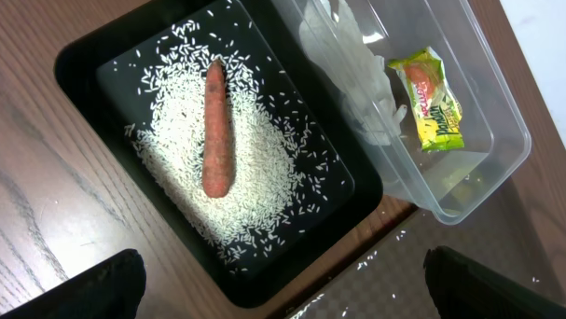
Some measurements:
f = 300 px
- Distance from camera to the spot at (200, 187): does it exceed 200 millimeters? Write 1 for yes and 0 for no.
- 1
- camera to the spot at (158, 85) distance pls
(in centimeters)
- 28.1 centimeters.
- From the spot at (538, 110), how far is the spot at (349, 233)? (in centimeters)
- Roughly 33.7 centimeters in a straight line.
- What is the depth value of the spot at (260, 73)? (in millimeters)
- It's roughly 308 millimeters from the lens.
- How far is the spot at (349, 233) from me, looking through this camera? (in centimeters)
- It's roughly 34.7 centimeters from the lens.
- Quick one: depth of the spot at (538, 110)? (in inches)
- It's 16.8 inches away.
